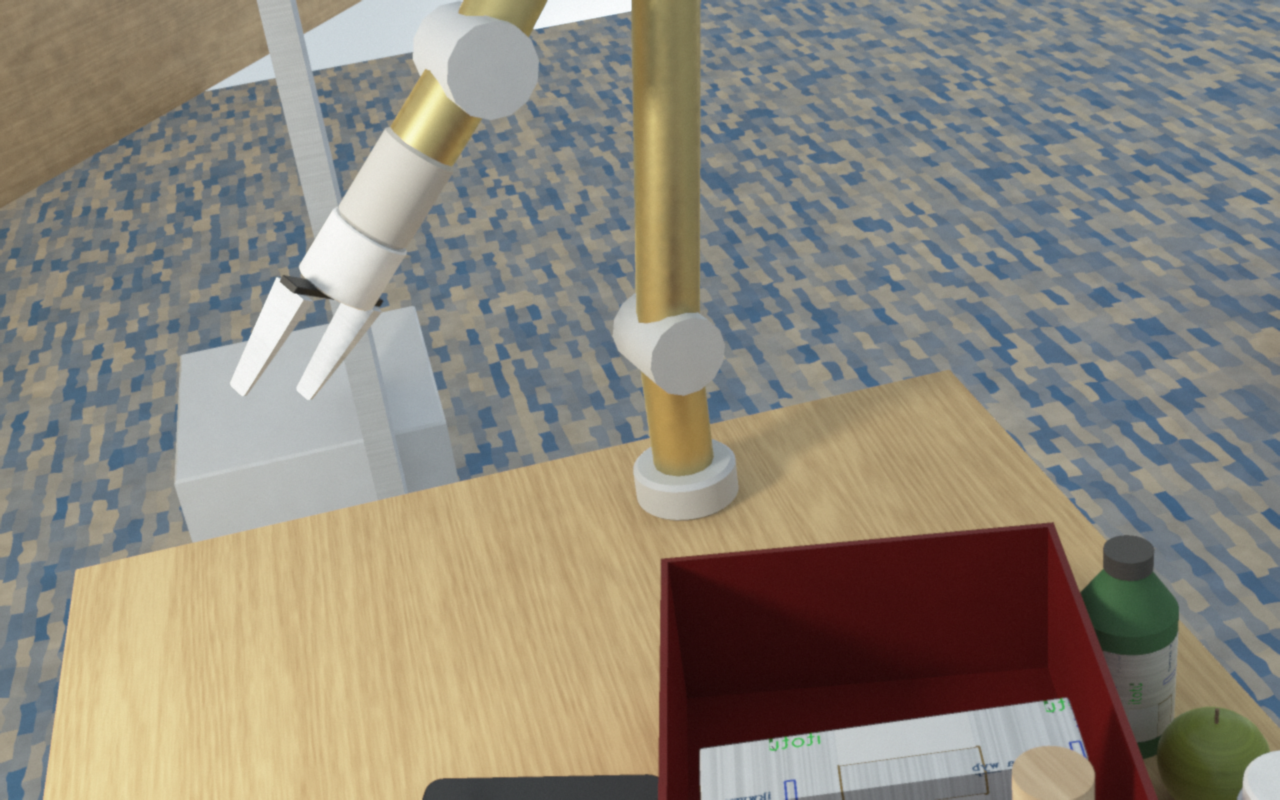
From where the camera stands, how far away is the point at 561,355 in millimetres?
3144

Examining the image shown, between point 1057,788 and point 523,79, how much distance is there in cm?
64.7

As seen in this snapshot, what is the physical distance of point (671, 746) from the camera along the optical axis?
3.082ft

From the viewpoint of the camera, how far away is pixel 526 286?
3451 mm

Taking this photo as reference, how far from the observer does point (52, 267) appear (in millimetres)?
3897

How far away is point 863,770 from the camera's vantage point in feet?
2.843

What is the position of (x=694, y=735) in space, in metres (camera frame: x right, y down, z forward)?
(0.037, 0.228, 1.086)

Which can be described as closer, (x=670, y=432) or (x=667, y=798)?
(x=667, y=798)

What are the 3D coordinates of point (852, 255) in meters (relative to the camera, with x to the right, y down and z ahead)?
(0.450, -0.306, 3.381)

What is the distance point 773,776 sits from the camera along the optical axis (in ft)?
2.874

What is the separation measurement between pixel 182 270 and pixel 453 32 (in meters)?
2.882

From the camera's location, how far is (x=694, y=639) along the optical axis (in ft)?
3.596

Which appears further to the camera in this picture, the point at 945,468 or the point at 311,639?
the point at 945,468

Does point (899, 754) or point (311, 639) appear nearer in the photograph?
point (899, 754)

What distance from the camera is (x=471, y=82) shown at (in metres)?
1.060

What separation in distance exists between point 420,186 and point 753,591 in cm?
35.7

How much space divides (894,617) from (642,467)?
319 mm

